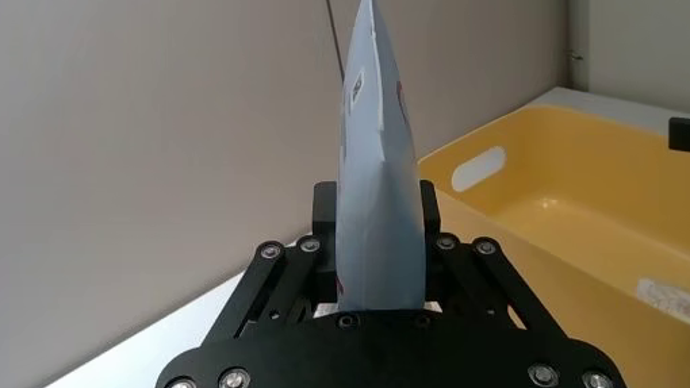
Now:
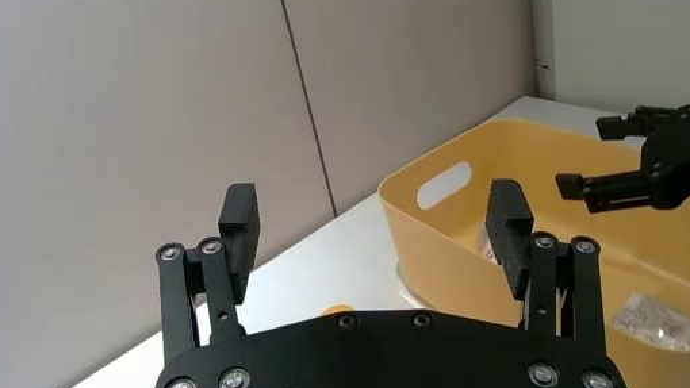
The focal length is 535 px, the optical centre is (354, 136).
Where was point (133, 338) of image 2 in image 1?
[173, 306]
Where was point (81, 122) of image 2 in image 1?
[133, 95]
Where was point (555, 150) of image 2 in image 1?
[591, 138]
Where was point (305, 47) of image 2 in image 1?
[345, 30]
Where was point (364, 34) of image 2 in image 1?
[402, 19]
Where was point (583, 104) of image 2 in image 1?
[616, 96]
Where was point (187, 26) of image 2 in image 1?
[234, 5]
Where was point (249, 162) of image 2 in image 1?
[288, 141]
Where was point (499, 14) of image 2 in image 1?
[535, 3]
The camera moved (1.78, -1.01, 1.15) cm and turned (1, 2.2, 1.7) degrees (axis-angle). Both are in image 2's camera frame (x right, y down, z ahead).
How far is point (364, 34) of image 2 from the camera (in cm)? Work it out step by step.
In image 1: (402, 19)
Lens distortion: small
Corrected for the turn = (402, 19) rotated by (-1, -2.2, -1.7) degrees = (378, 28)
Shift in x = 378 - 364 = 14 px
Pixels from centre = 378 - 354 = 24 px
Depth = (focal length * move right - pixels from centre * move ahead) / shift = (535 * 1.78 - 24 * 1.15) / 14 = (952.3 - 27.6) / 14 = 924.7 / 14 = 66.0 cm
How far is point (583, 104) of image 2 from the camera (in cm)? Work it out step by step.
In image 1: (616, 96)
Lens distortion: small
Corrected for the turn = (616, 96) rotated by (-1, -2.2, -1.7) degrees = (590, 99)
Shift in x = 590 - 583 = 7 px, too small to triangulate
Estimated depth ≈ 86.2 cm
